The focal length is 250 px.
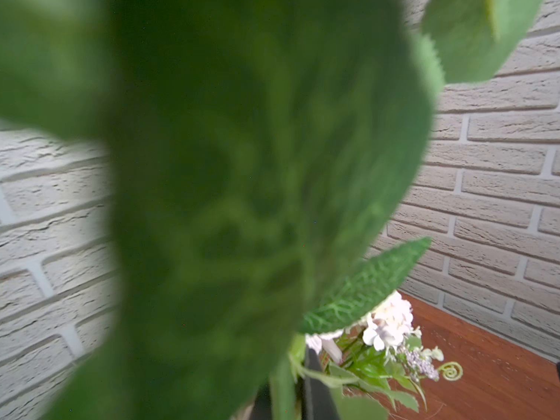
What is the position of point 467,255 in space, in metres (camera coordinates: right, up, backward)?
(0.396, -0.090, -0.503)

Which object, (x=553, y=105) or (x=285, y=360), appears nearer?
(x=285, y=360)

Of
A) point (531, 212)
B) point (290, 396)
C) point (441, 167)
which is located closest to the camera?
point (290, 396)

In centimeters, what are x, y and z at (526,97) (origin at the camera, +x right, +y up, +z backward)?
(37.9, 16.2, -36.7)

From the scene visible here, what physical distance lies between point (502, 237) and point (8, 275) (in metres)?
0.74

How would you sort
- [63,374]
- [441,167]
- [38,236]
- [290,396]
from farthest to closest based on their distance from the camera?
[441,167] > [63,374] > [38,236] > [290,396]

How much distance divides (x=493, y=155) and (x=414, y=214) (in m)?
0.19

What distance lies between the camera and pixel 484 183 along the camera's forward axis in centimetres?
44.1

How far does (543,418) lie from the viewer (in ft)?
1.09

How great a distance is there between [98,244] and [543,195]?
0.67 meters

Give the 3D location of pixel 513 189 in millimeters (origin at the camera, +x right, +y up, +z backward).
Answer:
(405, 34, -412)

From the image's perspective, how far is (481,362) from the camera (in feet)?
1.36

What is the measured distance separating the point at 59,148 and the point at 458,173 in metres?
0.62

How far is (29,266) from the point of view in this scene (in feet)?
1.00

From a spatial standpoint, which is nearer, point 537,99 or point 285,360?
point 285,360

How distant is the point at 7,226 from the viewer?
0.941ft

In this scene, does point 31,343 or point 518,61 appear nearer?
point 31,343

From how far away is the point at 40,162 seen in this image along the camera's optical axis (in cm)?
29.3

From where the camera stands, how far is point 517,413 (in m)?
0.34

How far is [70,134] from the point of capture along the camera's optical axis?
0.07 meters

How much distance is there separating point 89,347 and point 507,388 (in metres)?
0.64

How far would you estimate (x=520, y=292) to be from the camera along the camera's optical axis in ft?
1.47

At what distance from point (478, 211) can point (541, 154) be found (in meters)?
0.13
